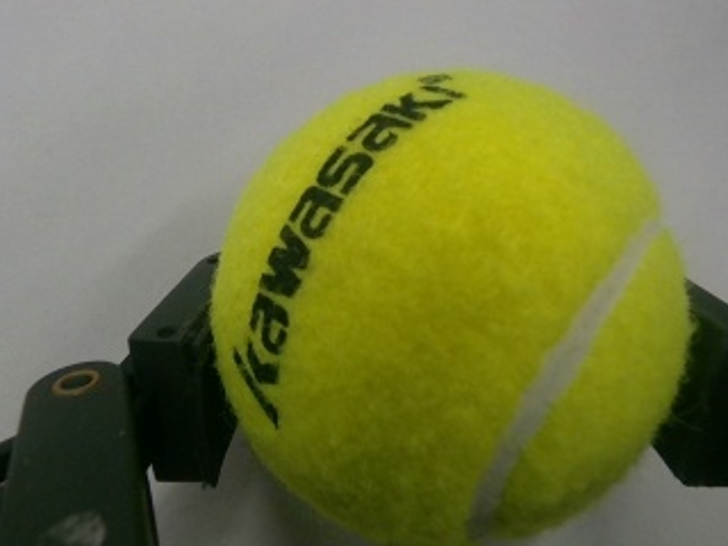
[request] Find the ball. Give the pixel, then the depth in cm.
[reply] [447, 296], 3.9 cm
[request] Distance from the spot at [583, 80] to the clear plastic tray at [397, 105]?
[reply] no clear plastic tray in view
